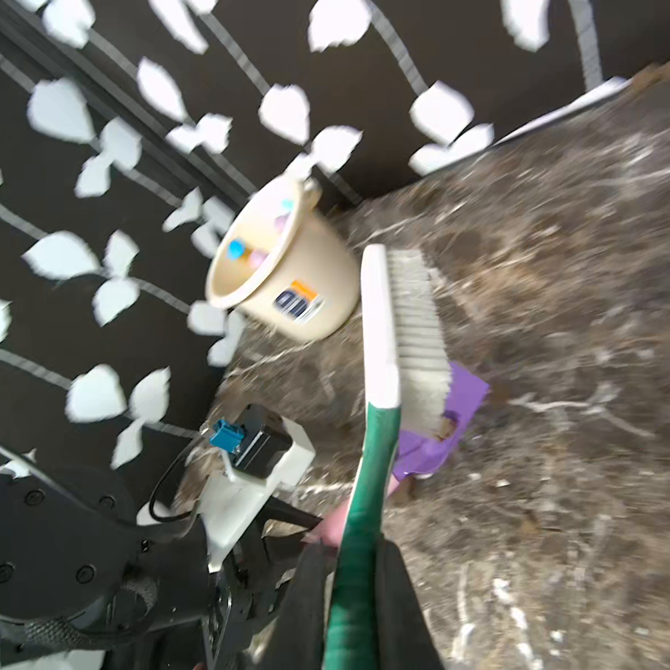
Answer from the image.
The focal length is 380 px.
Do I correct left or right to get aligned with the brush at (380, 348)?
Looks like right.
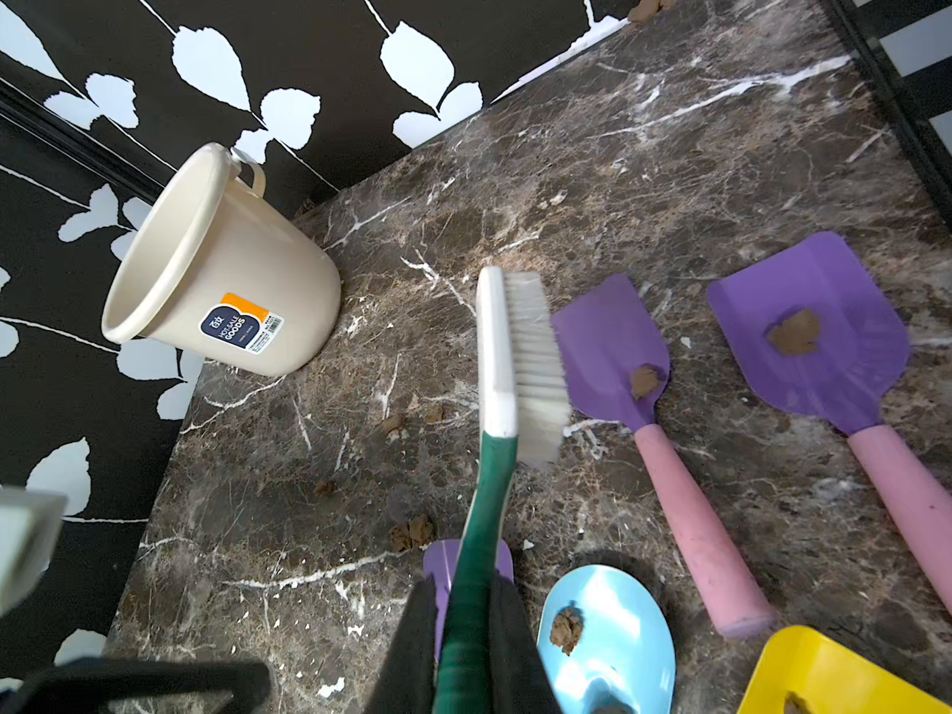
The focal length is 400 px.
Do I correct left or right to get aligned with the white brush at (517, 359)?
Looks like right.
